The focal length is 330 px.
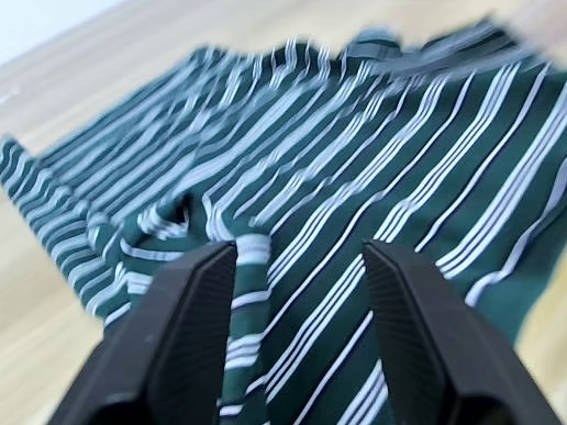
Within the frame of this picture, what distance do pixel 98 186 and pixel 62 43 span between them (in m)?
0.43

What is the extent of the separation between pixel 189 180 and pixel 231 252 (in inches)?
6.00

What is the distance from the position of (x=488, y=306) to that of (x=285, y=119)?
0.19 meters

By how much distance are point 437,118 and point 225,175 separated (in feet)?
0.45

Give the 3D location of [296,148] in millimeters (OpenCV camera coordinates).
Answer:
(9, -43, 231)

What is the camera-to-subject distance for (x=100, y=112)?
0.35 metres

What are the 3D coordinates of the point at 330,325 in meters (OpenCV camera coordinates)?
(0.020, 0.048, 0.138)

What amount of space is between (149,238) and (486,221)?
17.7cm

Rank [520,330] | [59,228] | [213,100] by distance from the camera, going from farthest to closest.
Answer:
[213,100], [59,228], [520,330]

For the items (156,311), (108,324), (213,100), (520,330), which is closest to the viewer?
(156,311)

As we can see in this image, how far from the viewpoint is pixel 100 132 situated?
1.048ft

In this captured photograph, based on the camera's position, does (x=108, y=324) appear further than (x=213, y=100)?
No

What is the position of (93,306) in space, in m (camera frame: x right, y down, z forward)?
(-0.103, 0.051, 0.174)

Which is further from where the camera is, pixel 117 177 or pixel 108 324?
pixel 117 177

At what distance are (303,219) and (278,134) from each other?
92mm

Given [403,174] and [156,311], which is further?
[403,174]

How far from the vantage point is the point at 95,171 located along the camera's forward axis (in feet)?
0.90

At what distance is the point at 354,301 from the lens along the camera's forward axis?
0.471 ft

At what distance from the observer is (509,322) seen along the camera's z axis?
12.3 cm

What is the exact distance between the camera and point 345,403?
0.12m

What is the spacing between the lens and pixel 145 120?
313 mm

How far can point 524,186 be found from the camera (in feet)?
0.53

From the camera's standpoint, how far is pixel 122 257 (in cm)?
19.1
